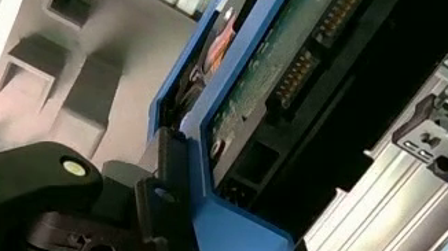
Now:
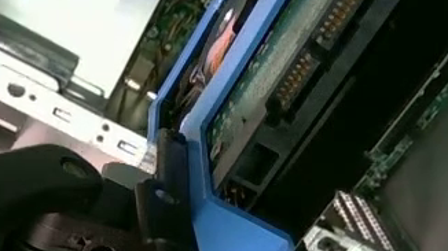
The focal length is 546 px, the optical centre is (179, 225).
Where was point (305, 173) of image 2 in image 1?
moved
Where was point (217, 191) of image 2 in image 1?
moved
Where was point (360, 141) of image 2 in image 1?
moved
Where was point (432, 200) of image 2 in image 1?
out of view
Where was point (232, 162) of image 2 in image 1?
moved
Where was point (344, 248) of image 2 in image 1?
out of view
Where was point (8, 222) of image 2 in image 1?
on the gripper
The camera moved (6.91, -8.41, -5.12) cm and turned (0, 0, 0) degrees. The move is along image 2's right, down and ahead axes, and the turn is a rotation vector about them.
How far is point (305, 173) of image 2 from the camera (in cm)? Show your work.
Match in image 1: it moved, so can't triangulate
Estimated depth ~ 13.0 cm
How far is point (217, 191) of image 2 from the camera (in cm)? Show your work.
Match in image 1: it moved, so can't triangulate
Estimated depth ~ 13.6 cm
